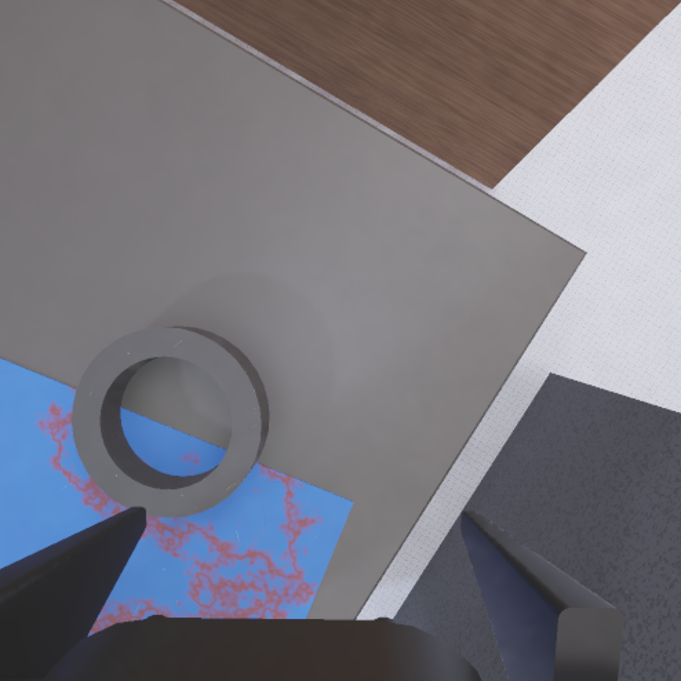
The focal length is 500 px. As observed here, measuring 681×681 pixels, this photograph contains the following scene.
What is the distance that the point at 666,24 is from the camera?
1.137m

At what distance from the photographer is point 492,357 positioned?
29.7 centimetres

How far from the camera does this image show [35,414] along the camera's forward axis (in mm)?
312

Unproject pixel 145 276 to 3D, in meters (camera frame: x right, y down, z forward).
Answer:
(-0.118, -0.039, 0.305)

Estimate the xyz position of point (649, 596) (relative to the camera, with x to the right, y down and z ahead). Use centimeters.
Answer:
(35.5, 29.3, 57.1)

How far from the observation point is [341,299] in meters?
0.300

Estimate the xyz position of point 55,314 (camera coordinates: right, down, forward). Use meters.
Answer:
(-0.174, -0.016, 0.309)

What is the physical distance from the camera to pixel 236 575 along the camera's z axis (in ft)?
1.019

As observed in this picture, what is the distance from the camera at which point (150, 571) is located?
313 millimetres

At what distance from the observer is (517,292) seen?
294mm

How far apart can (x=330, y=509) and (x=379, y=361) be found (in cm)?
9.5

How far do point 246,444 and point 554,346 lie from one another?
1065 mm

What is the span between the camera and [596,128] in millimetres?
1156

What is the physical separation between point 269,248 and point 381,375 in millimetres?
101

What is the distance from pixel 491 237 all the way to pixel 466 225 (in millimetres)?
16

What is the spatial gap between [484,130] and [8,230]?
83.4 centimetres

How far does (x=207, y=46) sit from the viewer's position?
296 mm

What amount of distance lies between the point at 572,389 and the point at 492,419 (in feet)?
0.728
